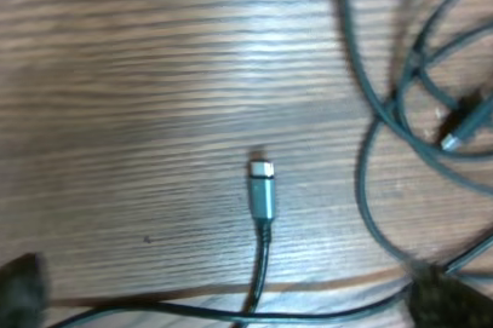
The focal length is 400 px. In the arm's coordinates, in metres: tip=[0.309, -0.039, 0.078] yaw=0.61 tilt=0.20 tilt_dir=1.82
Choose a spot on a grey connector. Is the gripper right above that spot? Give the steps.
Grey connector: at (262, 168)
Where the gripper would land: (214, 160)
Error right in the picture ≈ 0.022 m
Error up in the picture ≈ -0.004 m
Picture right, in the arm's axes = (cos(yaw), sin(yaw)) = (cos(0.61), sin(0.61)) = (0.820, 0.573)
Picture up, in the arm's axes = (-sin(yaw), cos(yaw)) = (-0.573, 0.820)
Move = error right × picture right + error up × picture up = 0.022 × (0.820, 0.573) + (-0.004) × (-0.573, 0.820) = (0.020, 0.009) m
Target = tip + move = (0.309, -0.039) + (0.020, 0.009) = (0.329, -0.030) m
Length of the move = √(0.020² + 0.009²) = 0.022 m
Lined up (within 0.02 m)? 0.022 ≥ 0.02, so no
